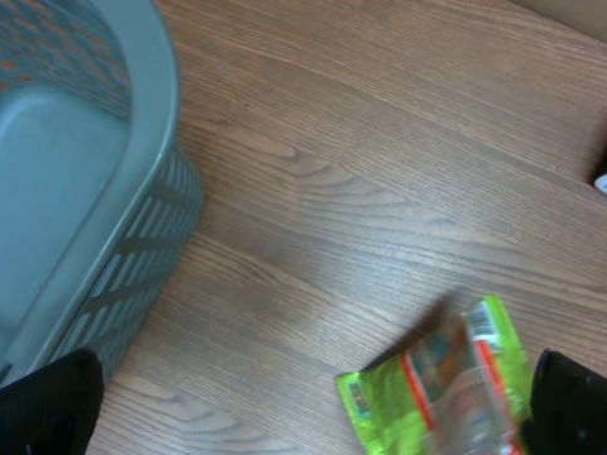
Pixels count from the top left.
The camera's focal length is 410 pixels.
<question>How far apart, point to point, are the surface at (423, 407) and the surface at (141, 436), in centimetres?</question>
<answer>about 28.8 cm</answer>
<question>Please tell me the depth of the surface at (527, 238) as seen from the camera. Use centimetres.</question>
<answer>about 43.5 cm</answer>
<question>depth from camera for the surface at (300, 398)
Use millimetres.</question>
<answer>about 426 mm</answer>
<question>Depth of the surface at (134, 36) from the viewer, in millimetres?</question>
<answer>about 160 mm</answer>
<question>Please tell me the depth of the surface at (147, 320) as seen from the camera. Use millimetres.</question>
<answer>about 432 mm</answer>
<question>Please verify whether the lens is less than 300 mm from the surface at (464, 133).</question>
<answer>no</answer>
